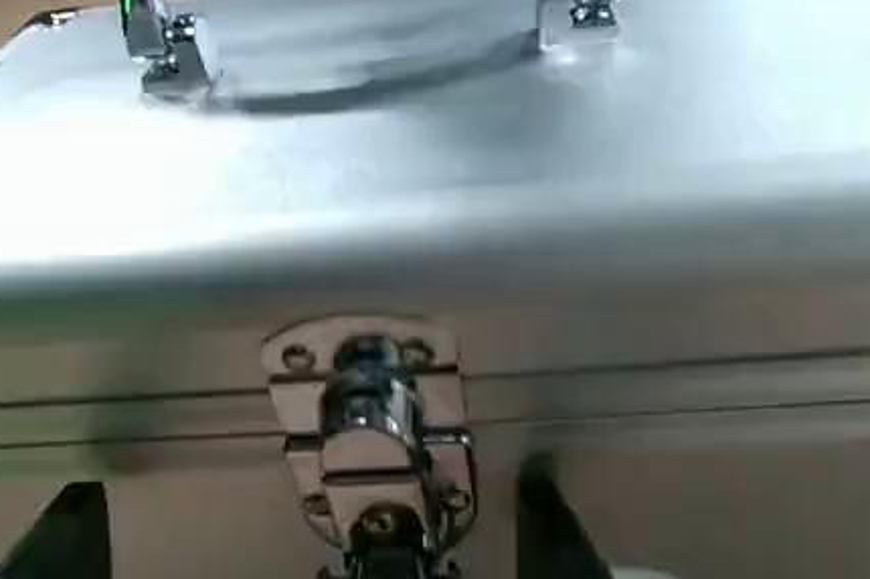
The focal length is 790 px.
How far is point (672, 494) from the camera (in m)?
0.141
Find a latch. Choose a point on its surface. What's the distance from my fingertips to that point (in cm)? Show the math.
Where the fingertips would meet: at (317, 500), depth ~ 15.6 cm
Latch: at (365, 389), depth ~ 12.5 cm
Forward = object depth - fingertip depth = 12.5 - 15.6 = -3.1 cm
Right of the fingertips ~ 0.9 cm
Down from the fingertips ~ -2.9 cm
Total distance = sqrt(forward**2 + right**2 + down**2) = sqrt((-3.1)**2 + 0.9**2 + (-2.9)**2) = 4.3 cm
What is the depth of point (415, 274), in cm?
12.0
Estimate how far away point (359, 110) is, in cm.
15.7
